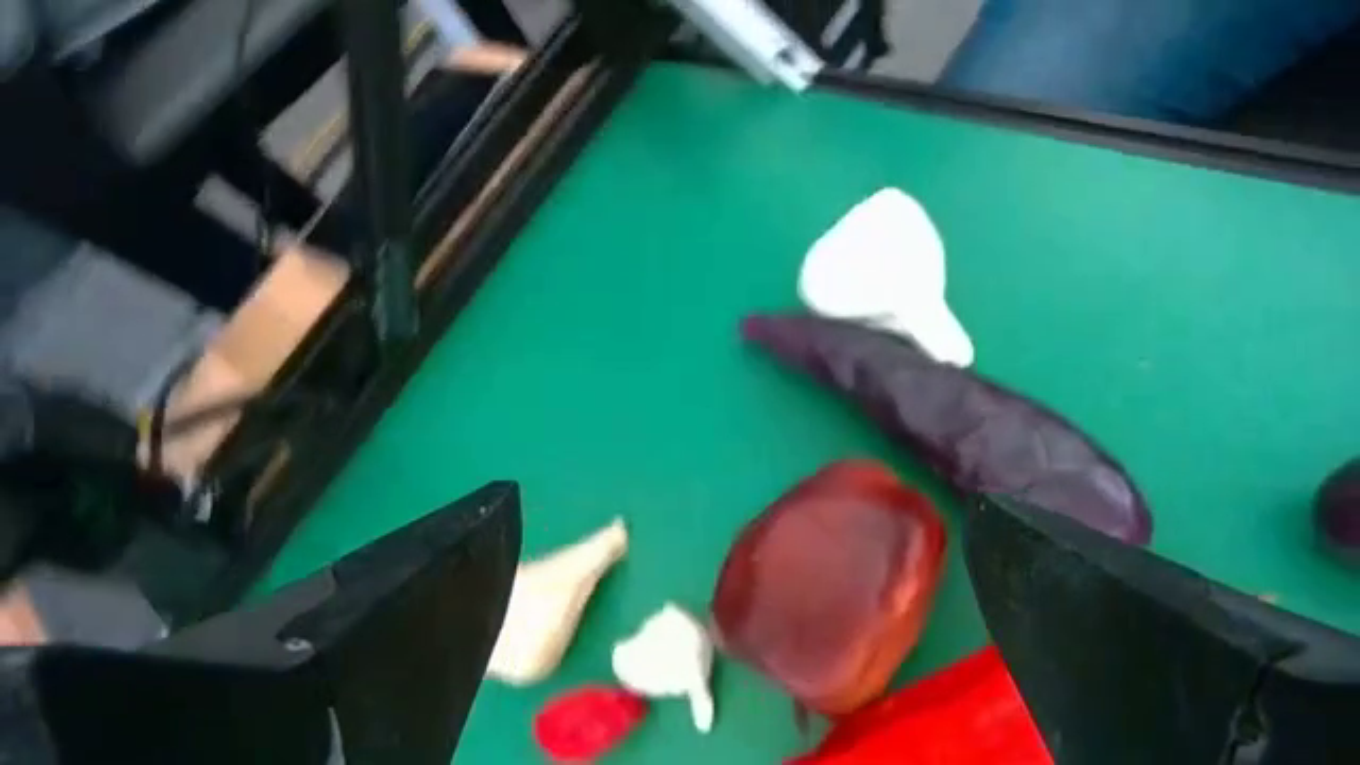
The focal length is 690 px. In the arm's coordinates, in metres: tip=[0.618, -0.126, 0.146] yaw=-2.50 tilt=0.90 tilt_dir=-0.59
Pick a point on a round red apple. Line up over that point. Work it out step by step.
Round red apple: pixel (831, 589)
Where the gripper would land: (863, 613)
Offset right in the picture ~ -0.007 m
Offset up in the picture ~ 0.006 m
Picture right, in the arm's axes = (cos(yaw), sin(yaw)) = (cos(-2.50), sin(-2.50)) = (-0.801, -0.598)
Picture up, in the arm's axes = (-sin(yaw), cos(yaw)) = (0.598, -0.801)
Move = offset right * picture right + offset up * picture up = -0.007 * (-0.801, -0.598) + 0.006 * (0.598, -0.801) = (0.009, -0.001) m
New position = tip + move = (0.618, -0.126) + (0.009, -0.001) = (0.627, -0.127) m
Length of the move = sqrt(0.009**2 + (-0.001)**2) = 0.009 m
Lined up before the move (within 0.02 m)? 0.009 < 0.02, so yes
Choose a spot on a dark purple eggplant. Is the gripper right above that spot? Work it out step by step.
Dark purple eggplant: pixel (950, 417)
Where the gripper would land: (863, 613)
Offset right in the picture ~ 0.033 m
Offset up in the picture ~ 0.063 m
Picture right, in the arm's axes = (cos(yaw), sin(yaw)) = (cos(-2.50), sin(-2.50)) = (-0.801, -0.598)
Picture up, in the arm's axes = (-sin(yaw), cos(yaw)) = (0.598, -0.801)
Move = offset right * picture right + offset up * picture up = 0.033 * (-0.801, -0.598) + 0.063 * (0.598, -0.801) = (0.011, -0.070) m
New position = tip + move = (0.618, -0.126) + (0.011, -0.070) = (0.629, -0.196) m
Length of the move = sqrt(0.011**2 + (-0.070)**2) = 0.071 m
Lined up (within 0.02 m)? 0.071 >= 0.02, so no
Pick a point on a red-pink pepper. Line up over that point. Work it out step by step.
Red-pink pepper: pixel (959, 719)
Where the gripper would land: (863, 613)
Offset right in the picture ~ 0.020 m
Offset up in the picture ~ -0.026 m
Picture right, in the arm's axes = (cos(yaw), sin(yaw)) = (cos(-2.50), sin(-2.50)) = (-0.801, -0.598)
Picture up, in the arm's axes = (-sin(yaw), cos(yaw)) = (0.598, -0.801)
Move = offset right * picture right + offset up * picture up = 0.020 * (-0.801, -0.598) + (-0.026) * (0.598, -0.801) = (-0.032, 0.009) m
New position = tip + move = (0.618, -0.126) + (-0.032, 0.009) = (0.586, -0.117) m
Length of the move = sqrt((-0.032)**2 + 0.009**2) = 0.033 m
Lined up before the move (within 0.02 m)? 0.033 >= 0.02, so no
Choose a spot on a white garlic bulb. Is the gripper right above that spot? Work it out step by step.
White garlic bulb: pixel (887, 270)
Where the gripper would land: (863, 613)
Offset right in the picture ~ 0.021 m
Offset up in the picture ~ 0.119 m
Picture right, in the arm's axes = (cos(yaw), sin(yaw)) = (cos(-2.50), sin(-2.50)) = (-0.801, -0.598)
Picture up, in the arm's axes = (-sin(yaw), cos(yaw)) = (0.598, -0.801)
Move = offset right * picture right + offset up * picture up = 0.021 * (-0.801, -0.598) + 0.119 * (0.598, -0.801) = (0.054, -0.108) m
New position = tip + move = (0.618, -0.126) + (0.054, -0.108) = (0.672, -0.234) m
Length of the move = sqrt(0.054**2 + (-0.108)**2) = 0.121 m
Lined up (within 0.02 m)? 0.121 >= 0.02, so no
